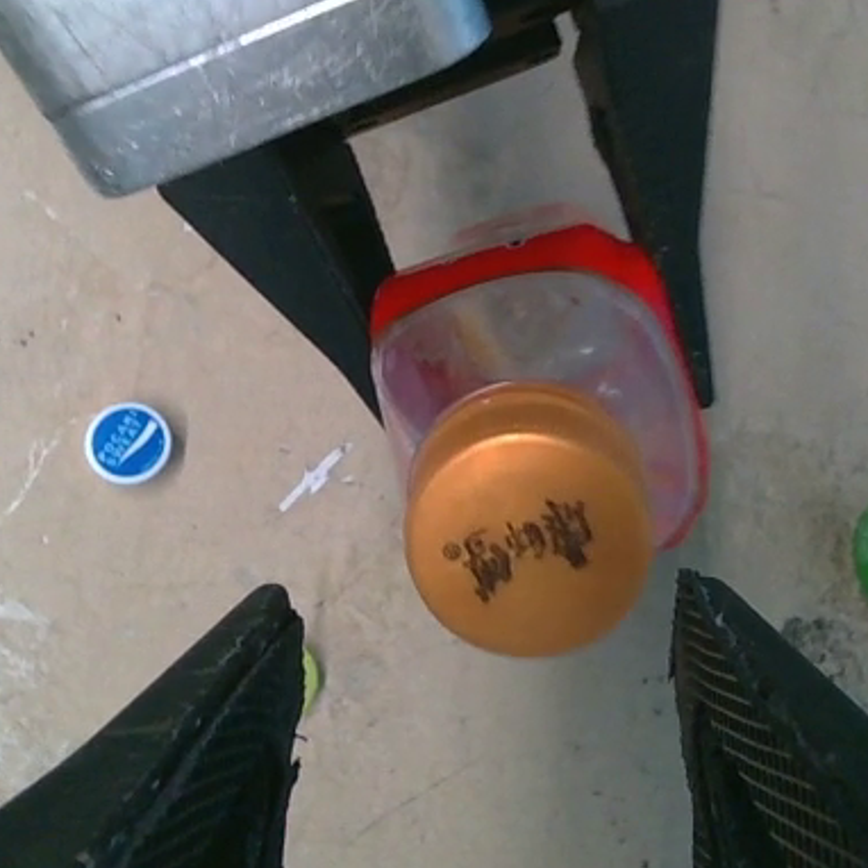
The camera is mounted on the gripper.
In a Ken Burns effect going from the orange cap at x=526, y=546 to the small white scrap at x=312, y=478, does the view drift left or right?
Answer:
Left.
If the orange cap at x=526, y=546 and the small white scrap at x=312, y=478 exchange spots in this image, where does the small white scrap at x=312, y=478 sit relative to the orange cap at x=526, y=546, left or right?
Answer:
Right.
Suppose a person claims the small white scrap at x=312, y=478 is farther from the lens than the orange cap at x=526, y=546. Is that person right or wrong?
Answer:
Right.
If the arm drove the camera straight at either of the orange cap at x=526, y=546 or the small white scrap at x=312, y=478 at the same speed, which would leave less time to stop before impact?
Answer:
The orange cap.
